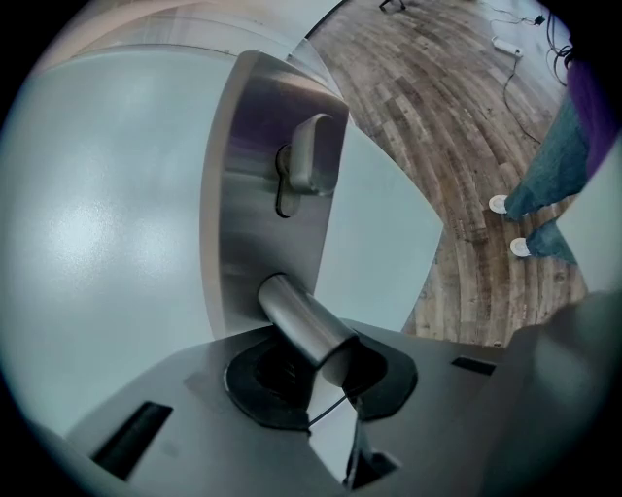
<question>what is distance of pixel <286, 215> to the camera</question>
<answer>It's about 8.4 centimeters away.</answer>
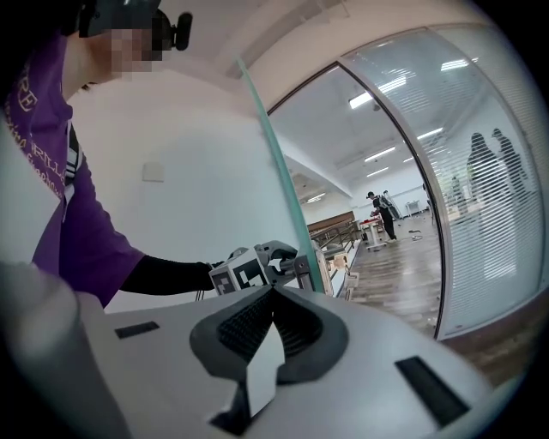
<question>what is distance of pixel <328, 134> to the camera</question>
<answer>It's about 301.4 centimeters away.</answer>
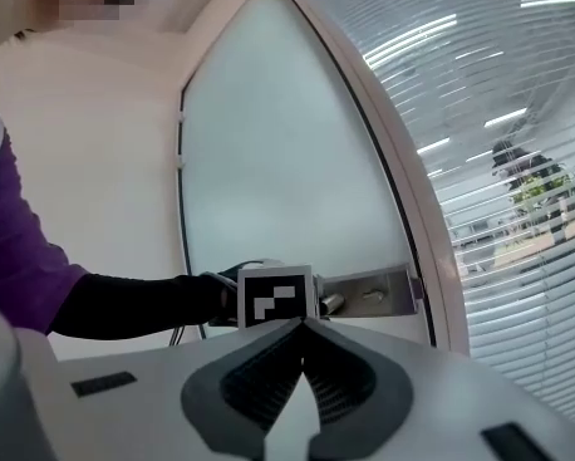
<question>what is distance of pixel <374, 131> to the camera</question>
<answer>It's about 30.1 centimeters away.</answer>
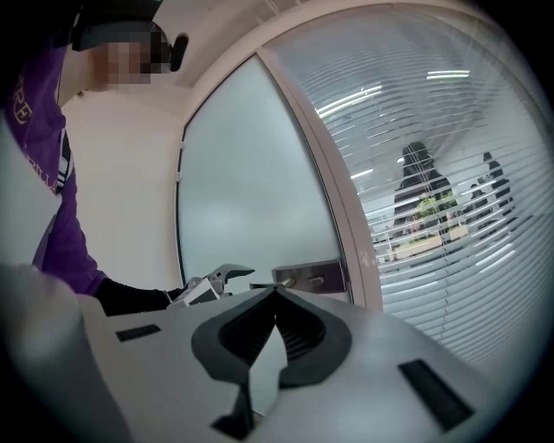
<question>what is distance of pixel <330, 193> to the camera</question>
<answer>It's about 25.4 centimeters away.</answer>
